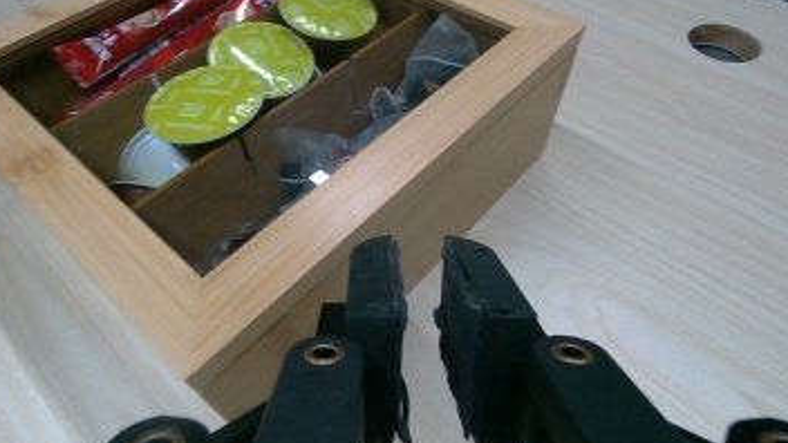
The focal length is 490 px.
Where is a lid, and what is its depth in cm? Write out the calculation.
Location: (327, 12)
Endpoints: (280, 11), (374, 11)
Size in pixels = 374 - 280 = 94 px
Actual size ≈ 5.2 cm
Depth = focal length · actual size / size in pixels = 490 · 5.2 / 94 = 27.1 cm
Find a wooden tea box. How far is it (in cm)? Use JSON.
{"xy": [222, 312], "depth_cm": 14.8}
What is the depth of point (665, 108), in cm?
32.1
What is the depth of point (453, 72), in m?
0.241
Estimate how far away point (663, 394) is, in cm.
21.3
